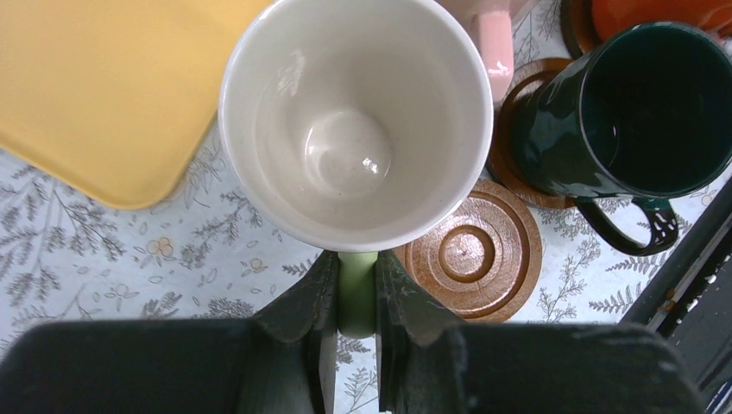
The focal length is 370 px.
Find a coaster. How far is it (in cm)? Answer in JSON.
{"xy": [474, 260], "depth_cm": 26.4}
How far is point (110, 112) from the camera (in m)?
0.251
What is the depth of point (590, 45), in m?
0.265
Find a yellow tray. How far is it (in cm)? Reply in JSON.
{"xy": [113, 64], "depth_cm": 25.1}
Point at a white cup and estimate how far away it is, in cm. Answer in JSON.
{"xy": [356, 103], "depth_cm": 14.7}
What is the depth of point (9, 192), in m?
0.251
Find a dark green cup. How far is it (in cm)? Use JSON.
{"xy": [621, 128], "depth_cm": 25.8}
